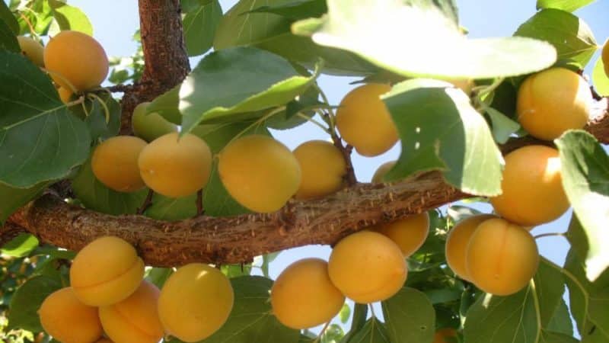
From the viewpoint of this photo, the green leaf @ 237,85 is 50.1 cm away.
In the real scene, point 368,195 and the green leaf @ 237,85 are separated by 12.5 cm, point to point.
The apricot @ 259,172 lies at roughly 54.0 cm from the camera.
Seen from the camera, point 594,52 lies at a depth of 68.7 cm.
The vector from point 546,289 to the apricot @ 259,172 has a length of 21.4 cm.
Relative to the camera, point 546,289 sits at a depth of 63.9 cm.
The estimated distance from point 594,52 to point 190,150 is 28.6 cm.
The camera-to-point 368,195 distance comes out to 58.9 cm.
